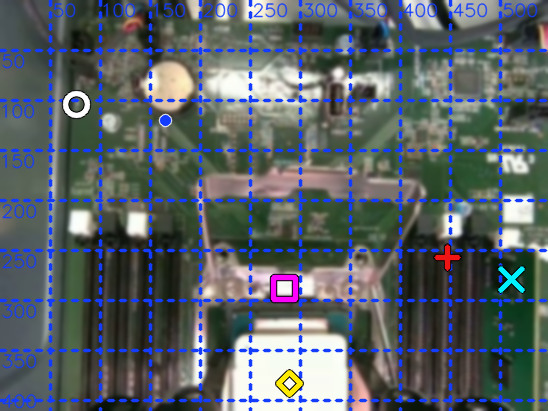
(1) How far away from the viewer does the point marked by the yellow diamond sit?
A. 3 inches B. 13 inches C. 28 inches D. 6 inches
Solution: D. 6 inches
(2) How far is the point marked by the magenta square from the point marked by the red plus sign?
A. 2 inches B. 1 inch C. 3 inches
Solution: C. 3 inches
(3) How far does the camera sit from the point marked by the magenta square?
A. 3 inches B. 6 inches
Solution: B. 6 inches
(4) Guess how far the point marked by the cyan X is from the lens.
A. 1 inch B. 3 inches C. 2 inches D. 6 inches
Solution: D. 6 inches
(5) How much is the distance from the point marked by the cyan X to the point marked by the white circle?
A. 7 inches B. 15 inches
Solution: A. 7 inches
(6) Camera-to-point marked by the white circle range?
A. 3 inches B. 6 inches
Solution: B. 6 inches
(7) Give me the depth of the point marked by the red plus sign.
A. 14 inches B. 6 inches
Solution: B. 6 inches
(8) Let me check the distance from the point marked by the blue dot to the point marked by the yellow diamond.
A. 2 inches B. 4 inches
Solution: B. 4 inches
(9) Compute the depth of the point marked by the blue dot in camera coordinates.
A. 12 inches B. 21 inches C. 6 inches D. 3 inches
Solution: C. 6 inches
